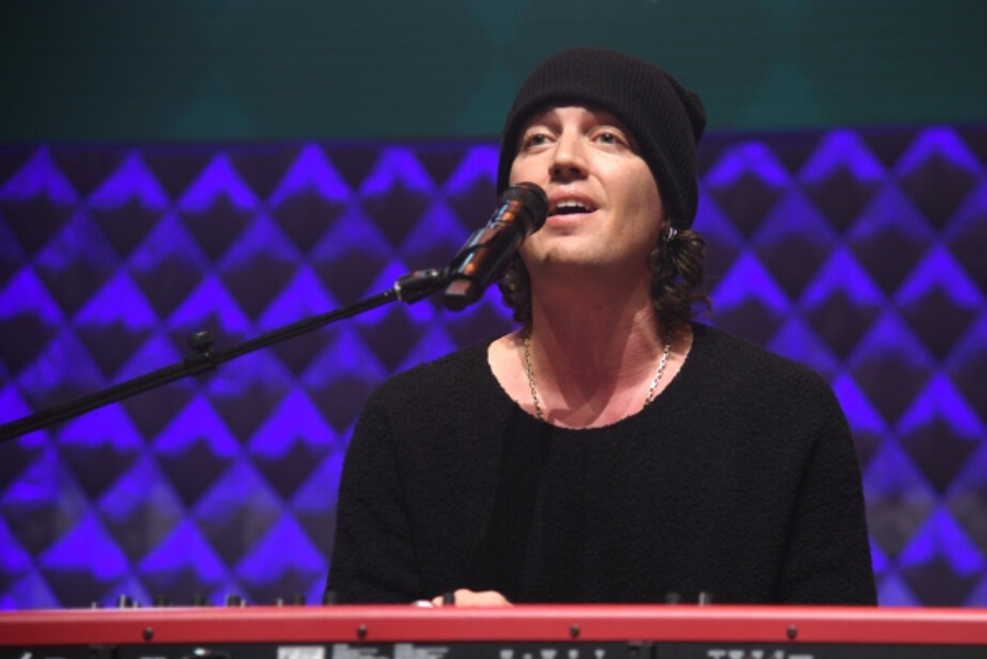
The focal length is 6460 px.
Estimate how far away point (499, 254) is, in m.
4.852
